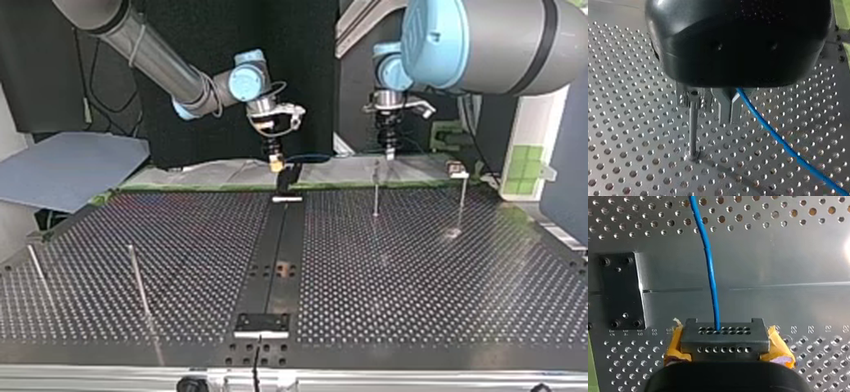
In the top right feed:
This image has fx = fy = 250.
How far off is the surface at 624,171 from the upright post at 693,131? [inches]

Estimated: 4.0 in.

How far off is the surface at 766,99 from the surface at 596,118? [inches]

Estimated: 9.4 in.

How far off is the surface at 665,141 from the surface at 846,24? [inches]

Estimated: 16.9 in.

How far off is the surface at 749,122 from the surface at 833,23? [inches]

Estimated: 12.3 in.

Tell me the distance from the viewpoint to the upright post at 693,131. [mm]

257 mm, roughly.

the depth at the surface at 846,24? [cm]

Close to 51.2 cm.

